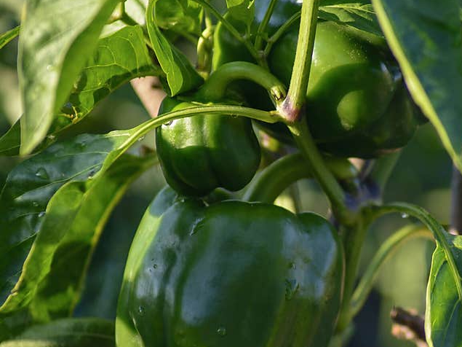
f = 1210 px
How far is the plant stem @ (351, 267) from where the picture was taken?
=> Approximately 51.8 cm.
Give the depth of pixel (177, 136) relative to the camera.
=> Looks like 46.8 cm.
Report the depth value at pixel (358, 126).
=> Pixel (358, 126) sits about 47.5 cm away.
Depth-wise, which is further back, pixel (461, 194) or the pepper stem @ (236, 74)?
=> pixel (461, 194)
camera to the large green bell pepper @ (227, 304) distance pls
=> Close to 46.7 cm.
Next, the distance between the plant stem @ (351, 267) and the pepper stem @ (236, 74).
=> It's about 10.7 cm.
